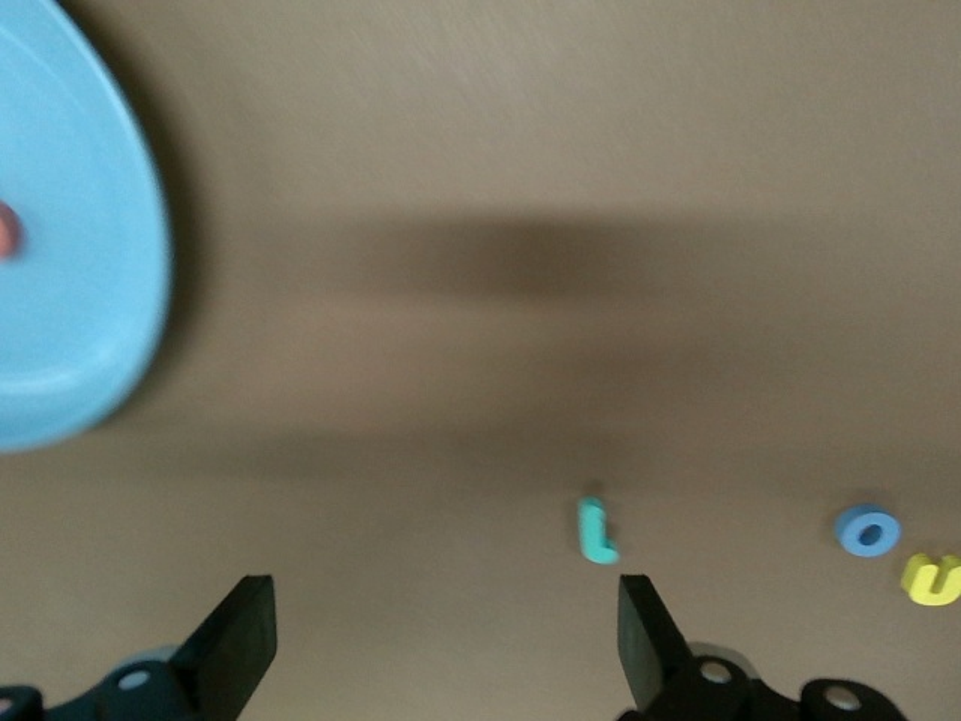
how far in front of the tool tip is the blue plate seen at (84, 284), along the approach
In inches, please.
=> About 2.8 inches.
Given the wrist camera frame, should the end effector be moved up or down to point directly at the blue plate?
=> Up, in the camera frame.
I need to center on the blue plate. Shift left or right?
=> Confirmed: left.
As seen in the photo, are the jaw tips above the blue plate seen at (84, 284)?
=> No.
